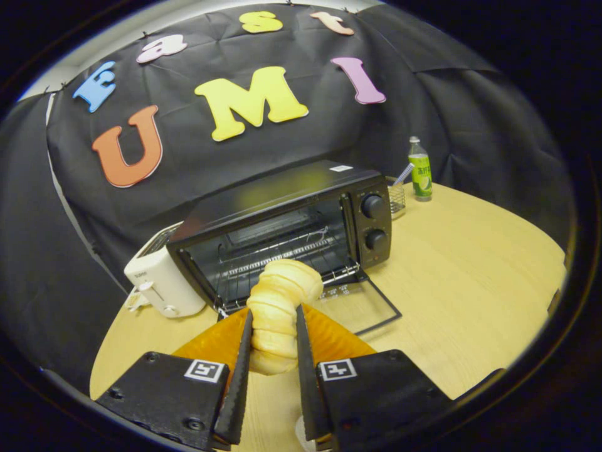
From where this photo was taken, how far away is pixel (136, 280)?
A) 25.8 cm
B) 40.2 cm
A

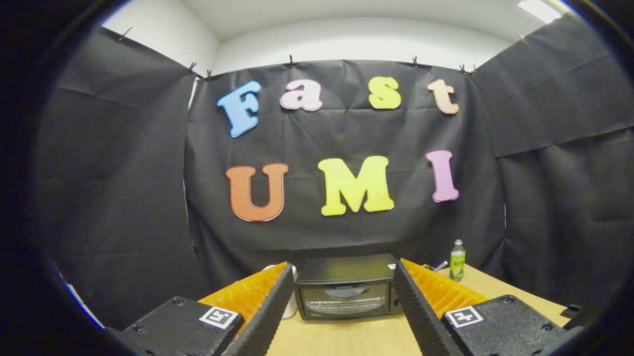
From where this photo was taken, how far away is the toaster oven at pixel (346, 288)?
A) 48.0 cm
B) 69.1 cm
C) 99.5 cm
A

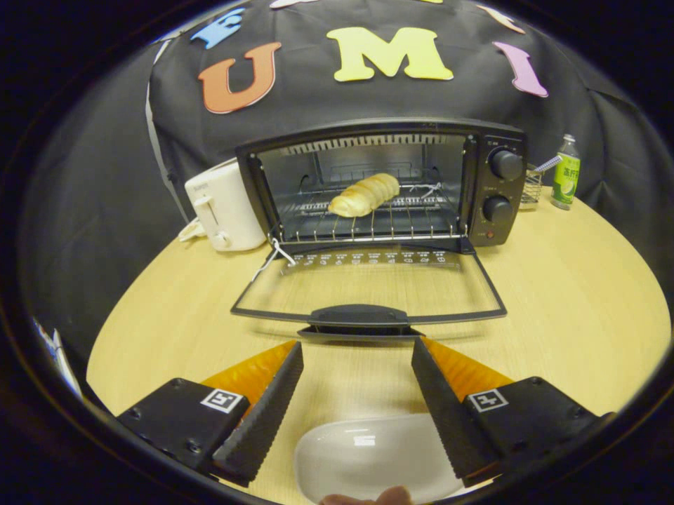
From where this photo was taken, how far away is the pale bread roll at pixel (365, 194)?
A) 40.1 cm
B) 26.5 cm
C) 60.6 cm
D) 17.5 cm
B

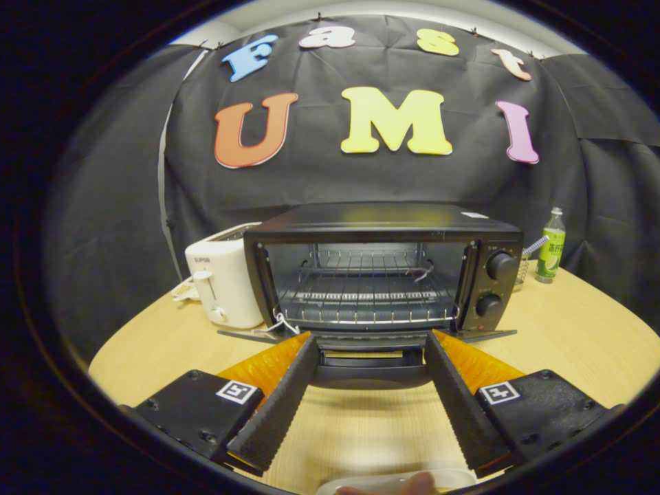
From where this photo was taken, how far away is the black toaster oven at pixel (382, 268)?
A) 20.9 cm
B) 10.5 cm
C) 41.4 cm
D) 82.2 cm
C

